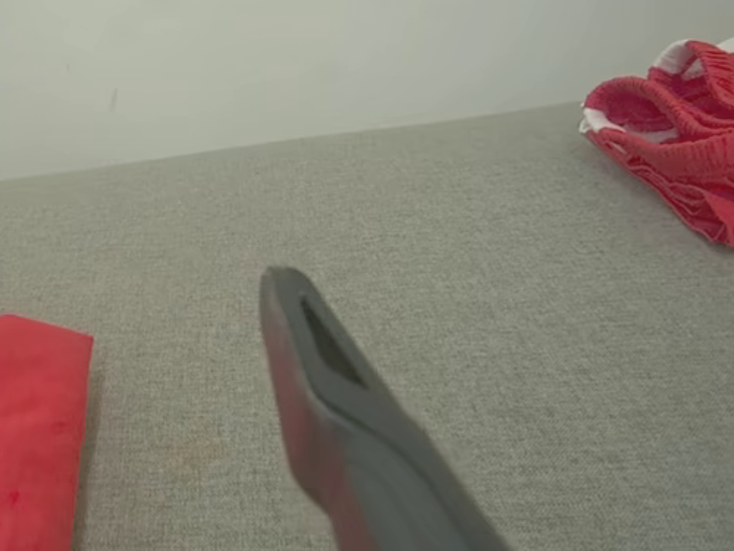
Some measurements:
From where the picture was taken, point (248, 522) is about twenty-one centimetres away.
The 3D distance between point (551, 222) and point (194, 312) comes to sixteen centimetres.
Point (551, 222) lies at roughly thirty-five centimetres from the camera.
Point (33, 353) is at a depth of twenty-two centimetres.
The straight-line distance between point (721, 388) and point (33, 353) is twenty-two centimetres.
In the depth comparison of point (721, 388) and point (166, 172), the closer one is point (721, 388).
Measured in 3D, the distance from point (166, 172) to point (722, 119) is twenty-eight centimetres.
